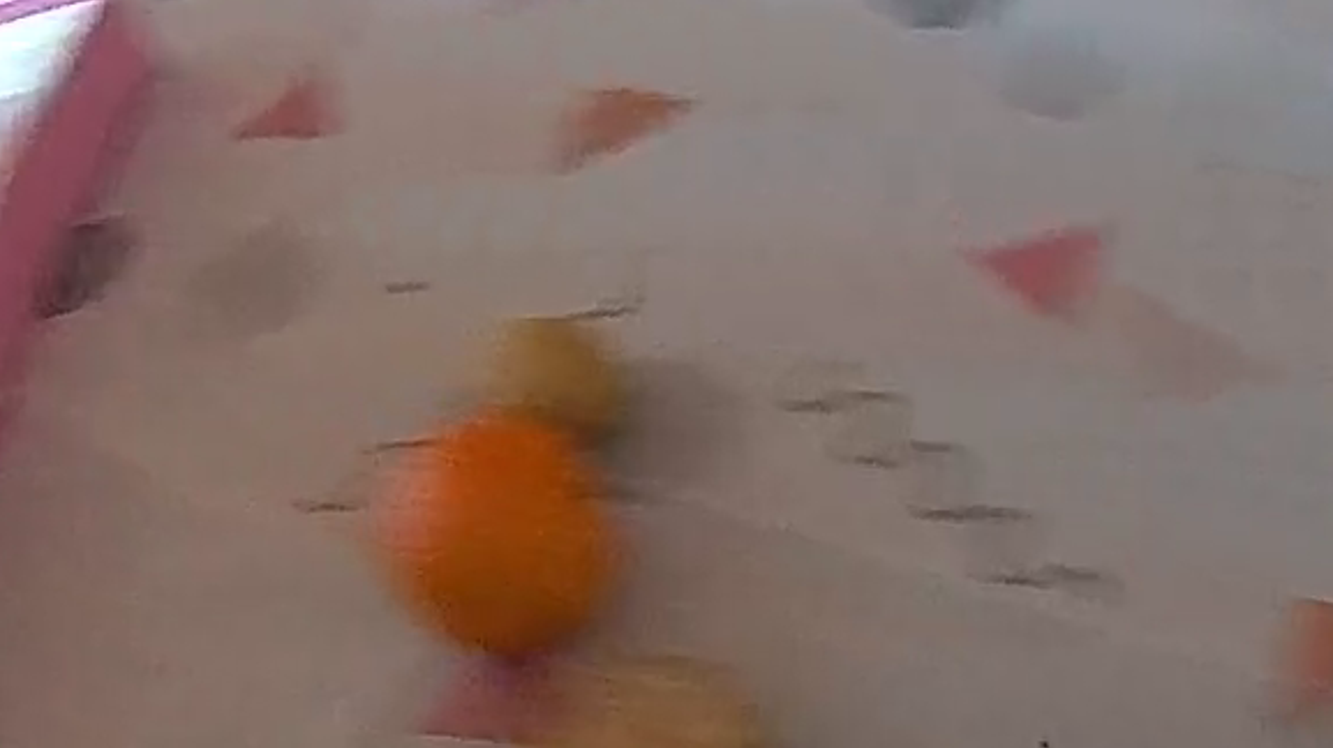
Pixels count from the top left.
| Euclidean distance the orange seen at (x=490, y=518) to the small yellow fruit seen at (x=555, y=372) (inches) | 1.6 |
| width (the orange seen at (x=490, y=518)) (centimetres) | 3.5 |
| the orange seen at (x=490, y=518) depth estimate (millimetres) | 217 |
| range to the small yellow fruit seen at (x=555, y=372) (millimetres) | 249 |
